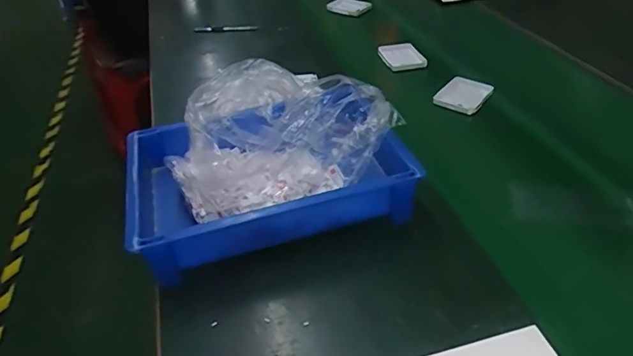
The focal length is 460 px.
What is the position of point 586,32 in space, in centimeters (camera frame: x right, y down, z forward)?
(67.5, -36.4, 114.9)

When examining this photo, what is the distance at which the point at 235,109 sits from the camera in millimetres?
527

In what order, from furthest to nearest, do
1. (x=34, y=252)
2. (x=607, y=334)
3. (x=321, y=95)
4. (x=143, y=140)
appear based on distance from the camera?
(x=34, y=252)
(x=607, y=334)
(x=143, y=140)
(x=321, y=95)

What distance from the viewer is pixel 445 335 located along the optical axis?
412 millimetres

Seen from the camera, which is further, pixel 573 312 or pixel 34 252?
pixel 34 252

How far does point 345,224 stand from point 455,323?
150mm

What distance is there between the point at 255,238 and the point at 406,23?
3.094 ft

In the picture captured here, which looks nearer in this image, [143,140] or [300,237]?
[300,237]

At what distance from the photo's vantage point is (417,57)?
0.84m

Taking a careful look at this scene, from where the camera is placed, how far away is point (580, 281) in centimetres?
77.1

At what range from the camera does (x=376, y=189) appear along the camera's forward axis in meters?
0.47

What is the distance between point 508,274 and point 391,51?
0.45 metres

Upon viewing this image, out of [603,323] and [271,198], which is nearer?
[271,198]

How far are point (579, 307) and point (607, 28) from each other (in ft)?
2.46

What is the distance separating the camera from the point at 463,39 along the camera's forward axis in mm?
1115

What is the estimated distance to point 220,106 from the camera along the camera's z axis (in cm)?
51.7

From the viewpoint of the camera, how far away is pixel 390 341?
416 mm

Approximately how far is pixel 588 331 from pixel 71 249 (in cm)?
149.8

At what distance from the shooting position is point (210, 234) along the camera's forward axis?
44.2 cm

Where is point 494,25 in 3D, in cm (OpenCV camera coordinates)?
(43.1, -36.9, 111.1)

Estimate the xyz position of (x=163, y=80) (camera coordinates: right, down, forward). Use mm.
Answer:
(-304, -194, 910)

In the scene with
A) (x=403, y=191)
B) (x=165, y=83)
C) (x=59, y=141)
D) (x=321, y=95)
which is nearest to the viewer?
(x=321, y=95)

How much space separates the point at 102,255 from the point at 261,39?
1.03 m
